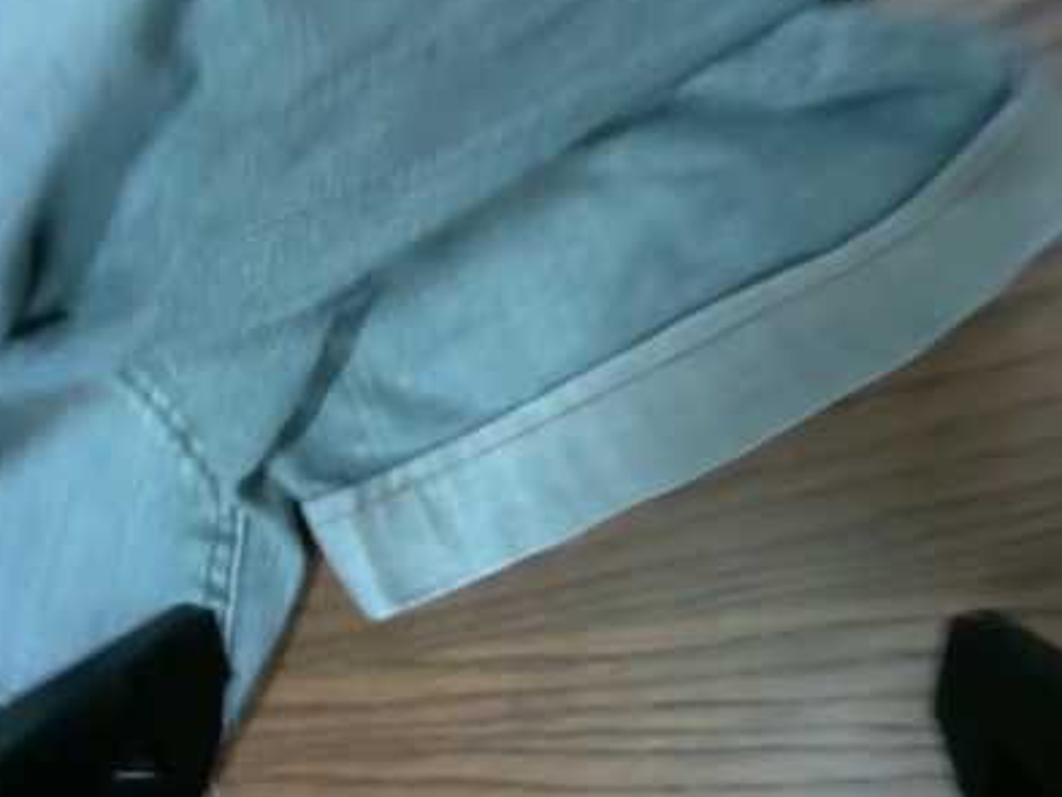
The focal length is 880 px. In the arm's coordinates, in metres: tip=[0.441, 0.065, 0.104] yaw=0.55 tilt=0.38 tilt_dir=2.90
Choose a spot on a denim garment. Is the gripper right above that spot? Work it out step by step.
Denim garment: pixel (529, 239)
Spot straight below the gripper: (714, 411)
Offset right in the picture: about -0.046 m
Offset up in the picture: about 0.039 m
Picture right, in the arm's axes = (cos(yaw), sin(yaw)) = (cos(0.55), sin(0.55)) = (0.853, 0.523)
Picture up, in the arm's axes = (-sin(yaw), cos(yaw)) = (-0.523, 0.853)
Move = offset right * picture right + offset up * picture up = -0.046 * (0.853, 0.523) + 0.039 * (-0.523, 0.853) = (-0.060, 0.009) m
Target = tip + move = (0.441, 0.065) + (-0.060, 0.009) = (0.381, 0.074) m
Length of the move = sqrt((-0.060)^2 + 0.009^2) = 0.061 m
Lined up (within 0.02 m)? 0.061 >= 0.02, so no
